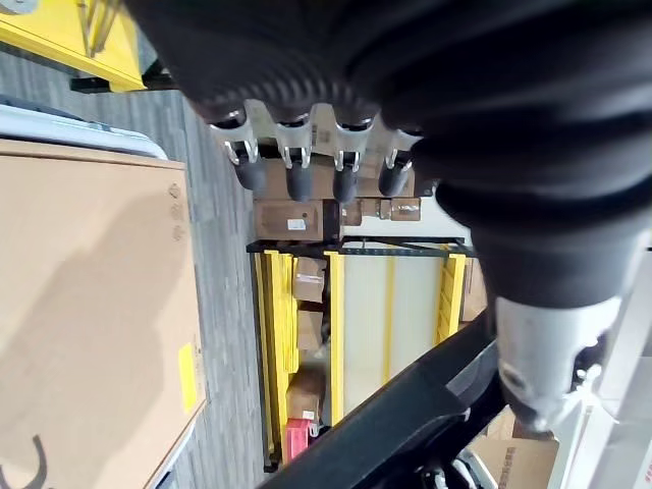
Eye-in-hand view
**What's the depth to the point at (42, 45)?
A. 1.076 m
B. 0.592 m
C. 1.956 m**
B.

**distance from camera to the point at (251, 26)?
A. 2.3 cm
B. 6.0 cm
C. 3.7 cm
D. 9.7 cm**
B.

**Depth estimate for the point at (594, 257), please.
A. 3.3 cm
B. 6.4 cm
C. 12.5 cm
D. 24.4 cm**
B.

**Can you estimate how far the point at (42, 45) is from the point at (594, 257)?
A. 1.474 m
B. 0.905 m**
B.

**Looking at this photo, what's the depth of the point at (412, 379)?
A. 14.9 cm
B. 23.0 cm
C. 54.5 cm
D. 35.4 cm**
A.

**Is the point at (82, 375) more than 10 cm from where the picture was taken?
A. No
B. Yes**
B.

